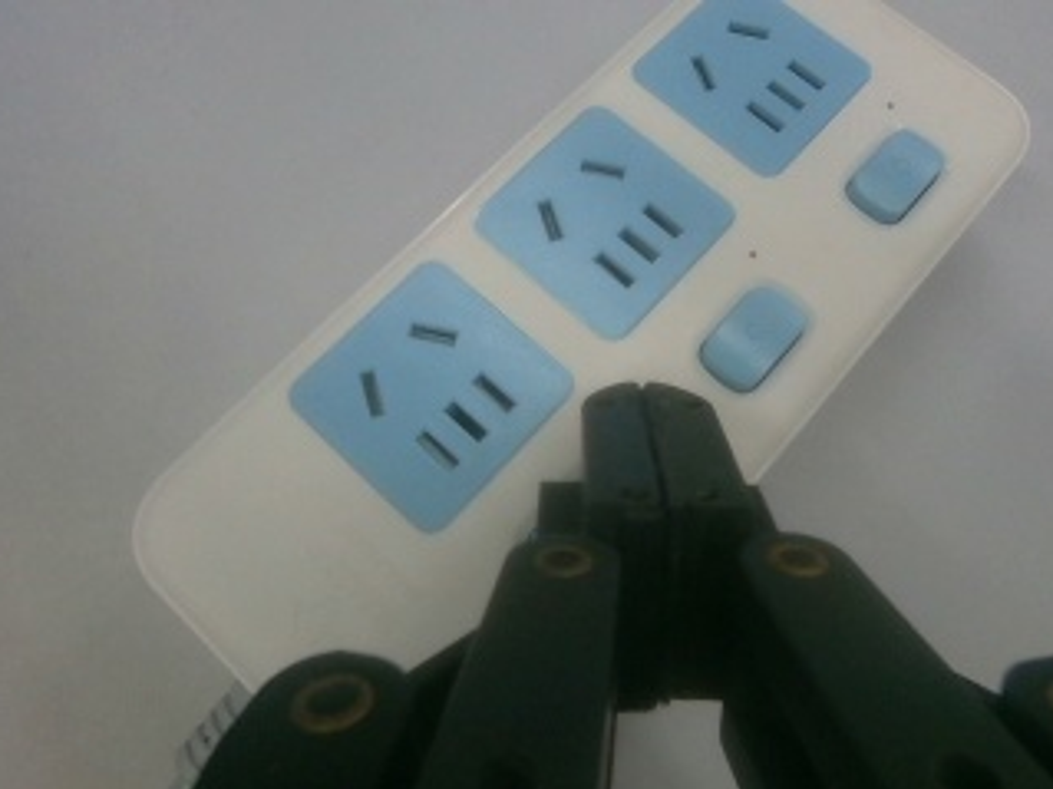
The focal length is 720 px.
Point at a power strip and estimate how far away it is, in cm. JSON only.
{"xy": [691, 245], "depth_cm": 12.4}
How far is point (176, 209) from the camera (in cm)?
15.6
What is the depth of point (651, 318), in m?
0.12
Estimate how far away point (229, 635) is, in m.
0.10
